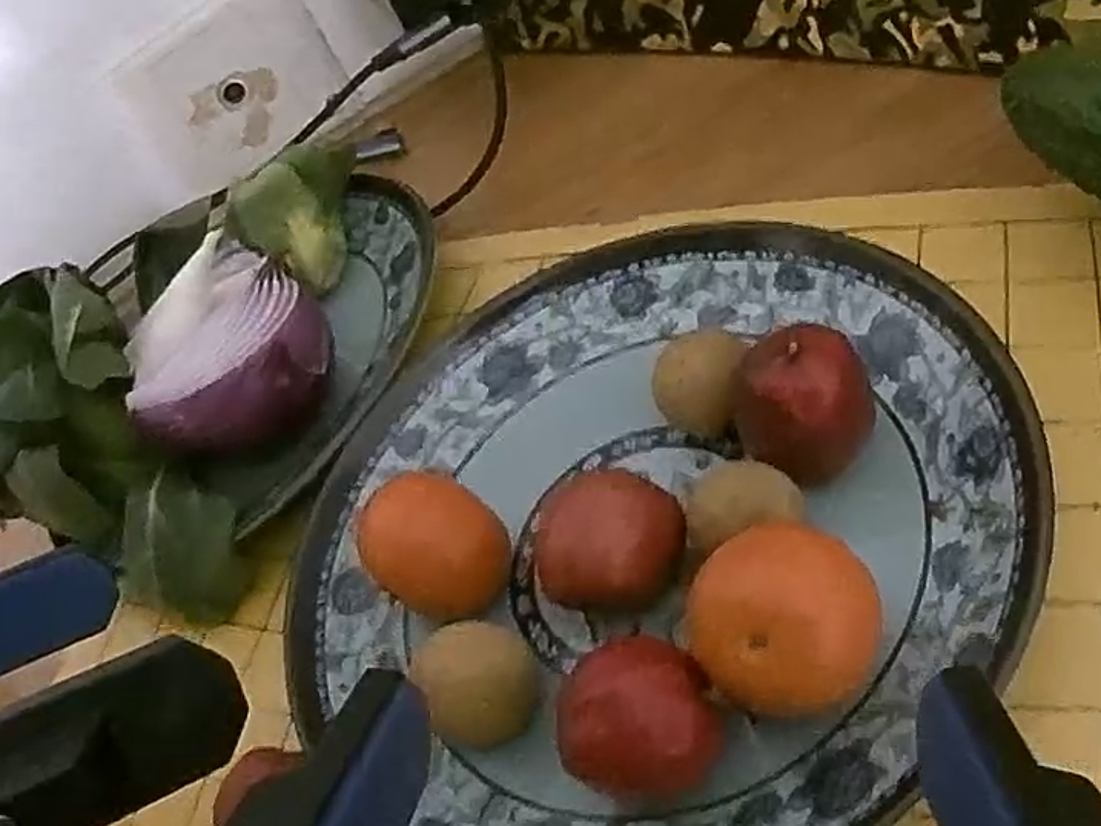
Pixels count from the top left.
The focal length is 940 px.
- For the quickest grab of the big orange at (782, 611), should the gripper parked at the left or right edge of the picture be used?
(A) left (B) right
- (B)
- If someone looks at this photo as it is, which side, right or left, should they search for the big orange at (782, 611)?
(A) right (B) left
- (A)
